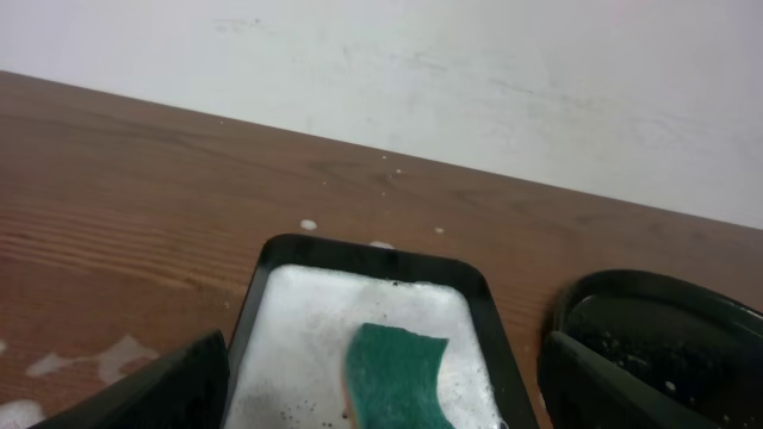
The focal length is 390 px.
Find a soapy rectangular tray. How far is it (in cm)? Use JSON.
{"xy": [305, 250], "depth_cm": 33.1}
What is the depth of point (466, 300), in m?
0.345
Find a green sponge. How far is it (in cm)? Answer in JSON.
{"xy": [394, 359], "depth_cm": 25.2}
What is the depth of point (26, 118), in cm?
44.5
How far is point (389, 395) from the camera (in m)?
0.233
